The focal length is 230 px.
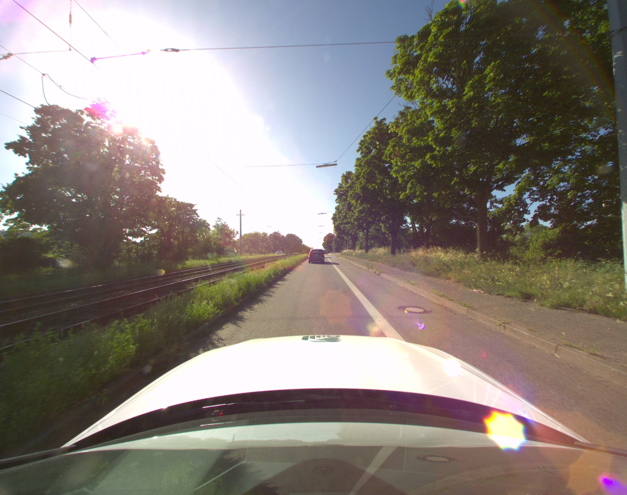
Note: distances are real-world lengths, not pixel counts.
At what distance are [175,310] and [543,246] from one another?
18.0 m

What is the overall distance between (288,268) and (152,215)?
18.1m

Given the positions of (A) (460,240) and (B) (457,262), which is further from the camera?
(A) (460,240)

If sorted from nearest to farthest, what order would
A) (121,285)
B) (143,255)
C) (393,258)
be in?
(121,285) → (393,258) → (143,255)

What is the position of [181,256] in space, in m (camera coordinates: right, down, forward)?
(-17.31, 1.26, 29.84)

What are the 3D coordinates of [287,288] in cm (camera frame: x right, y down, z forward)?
(-115, 158, 884)

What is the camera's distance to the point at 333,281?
1031cm

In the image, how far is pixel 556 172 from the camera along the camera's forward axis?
10135mm

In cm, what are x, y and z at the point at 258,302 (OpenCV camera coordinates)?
(-168, 158, 665)

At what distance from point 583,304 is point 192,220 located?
4620cm

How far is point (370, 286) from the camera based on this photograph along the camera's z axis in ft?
30.0

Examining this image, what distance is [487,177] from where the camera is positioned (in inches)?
336

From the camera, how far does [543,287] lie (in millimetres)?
5928

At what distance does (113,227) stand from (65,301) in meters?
16.3

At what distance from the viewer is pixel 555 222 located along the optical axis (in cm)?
1078

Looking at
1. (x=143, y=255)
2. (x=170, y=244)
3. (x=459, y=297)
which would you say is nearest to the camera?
(x=459, y=297)

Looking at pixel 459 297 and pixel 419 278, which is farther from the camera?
pixel 419 278

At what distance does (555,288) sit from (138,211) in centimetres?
2633

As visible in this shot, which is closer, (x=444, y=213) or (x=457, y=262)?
(x=457, y=262)

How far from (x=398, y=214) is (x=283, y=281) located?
34.7 ft

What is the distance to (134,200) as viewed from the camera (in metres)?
20.6

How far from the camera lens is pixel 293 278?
459 inches

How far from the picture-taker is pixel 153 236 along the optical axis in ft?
123
